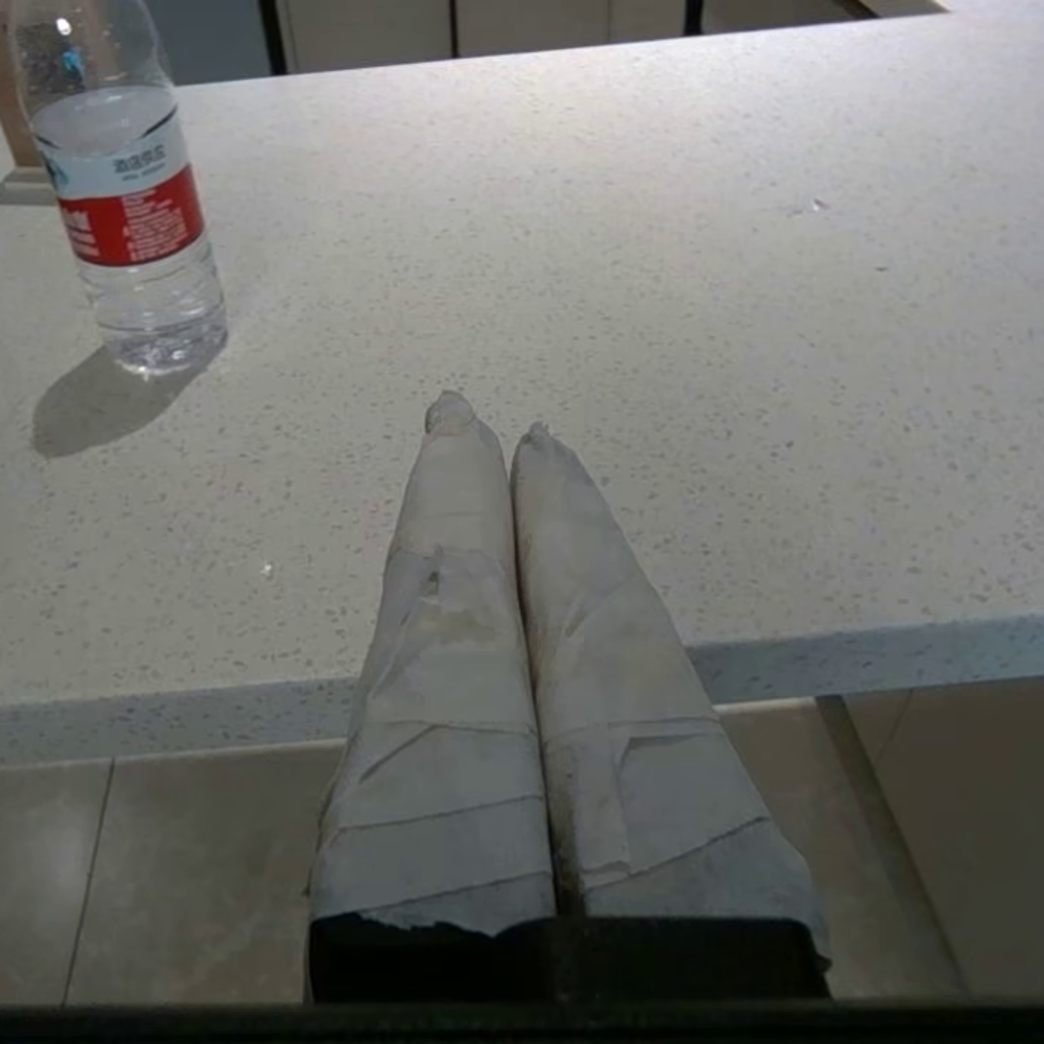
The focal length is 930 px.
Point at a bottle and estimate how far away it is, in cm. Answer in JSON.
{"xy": [132, 190], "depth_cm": 40.4}
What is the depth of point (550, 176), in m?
0.586
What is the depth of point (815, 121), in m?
0.613
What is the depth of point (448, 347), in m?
0.464
